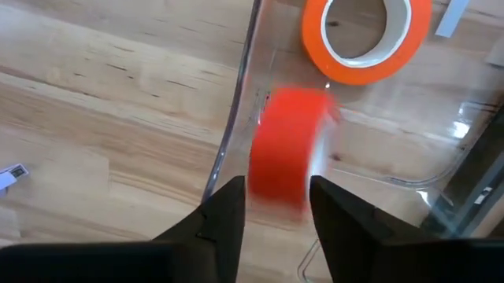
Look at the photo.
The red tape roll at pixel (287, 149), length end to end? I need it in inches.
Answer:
2.2 inches
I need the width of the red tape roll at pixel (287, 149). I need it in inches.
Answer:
0.9 inches
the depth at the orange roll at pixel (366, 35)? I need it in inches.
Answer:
6.0 inches
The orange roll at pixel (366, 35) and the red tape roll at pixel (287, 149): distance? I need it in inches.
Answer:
4.0 inches
